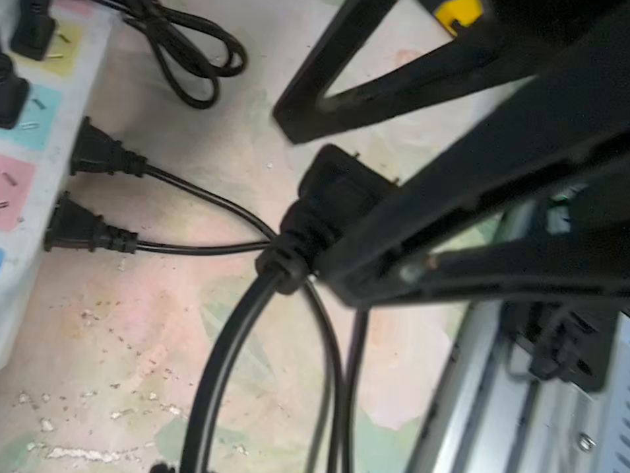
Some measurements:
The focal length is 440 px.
> closer one? the point at (396, 366) / the point at (169, 195)
The point at (169, 195).
> Is it more than 15cm from the camera to the point at (408, 369)? True or false?
True.
> The point at (335, 429) — depth?
24.4cm.
> Which is nearest the camera out of the point at (609, 368) and the point at (115, 161)?
The point at (115, 161).
> From the viewpoint of this shot, is the point at (50, 16) under 10cm away? True or false?
False.
> How distant is the point at (396, 366) from the point at (408, 369)?
0.8cm.
